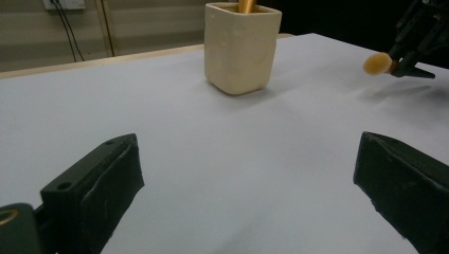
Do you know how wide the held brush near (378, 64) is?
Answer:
approx. 3.0cm
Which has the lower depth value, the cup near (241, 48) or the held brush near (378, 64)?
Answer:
the cup
